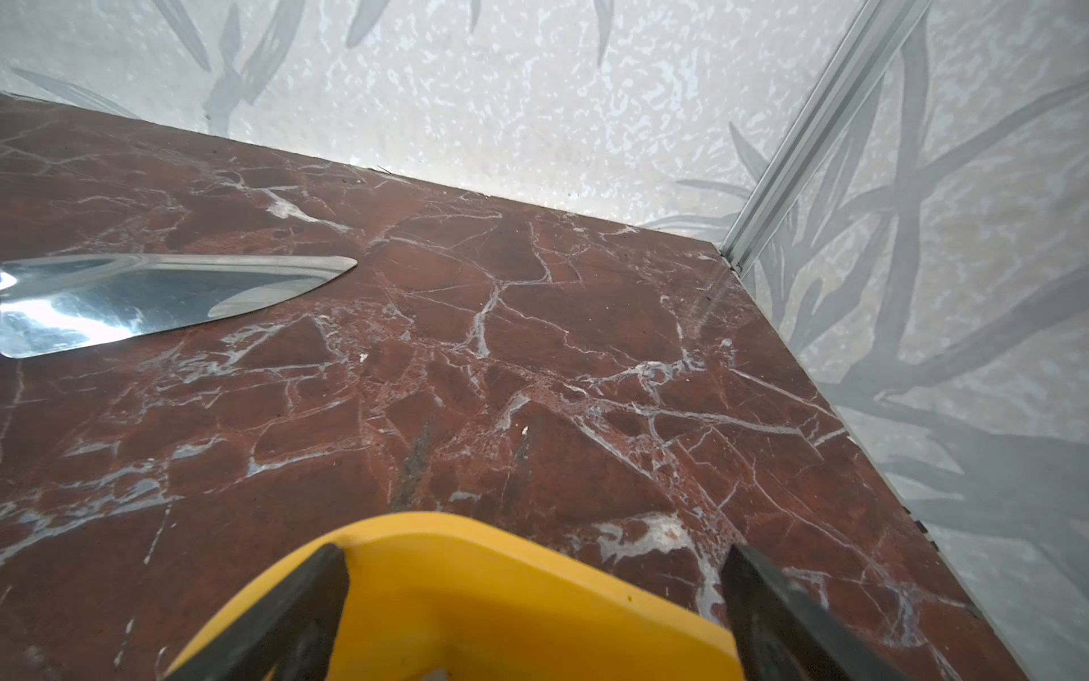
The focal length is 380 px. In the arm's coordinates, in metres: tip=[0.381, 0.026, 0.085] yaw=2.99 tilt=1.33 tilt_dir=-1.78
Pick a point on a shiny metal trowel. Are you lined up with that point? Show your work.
Shiny metal trowel: at (104, 299)
Spot straight below the gripper: (482, 651)
Gap right in the image ≈ -0.200 m
Gap up in the image ≈ 0.119 m
Image right, in the arm's axes = (cos(yaw), sin(yaw)) = (cos(2.99), sin(2.99)) = (-0.989, 0.151)
Image up, in the arm's axes = (-sin(yaw), cos(yaw)) = (-0.151, -0.989)
Move = gap right × image right + gap up × image up = -0.200 × (-0.989, 0.151) + 0.119 × (-0.151, -0.989) = (0.180, -0.148) m
Goal = tip + move = (0.381, 0.026) + (0.180, -0.148) = (0.561, -0.122) m
Length of the move = √(0.180² + (-0.148)²) = 0.233 m
Lined up (within 0.02 m)? 0.233 ≥ 0.02, so no
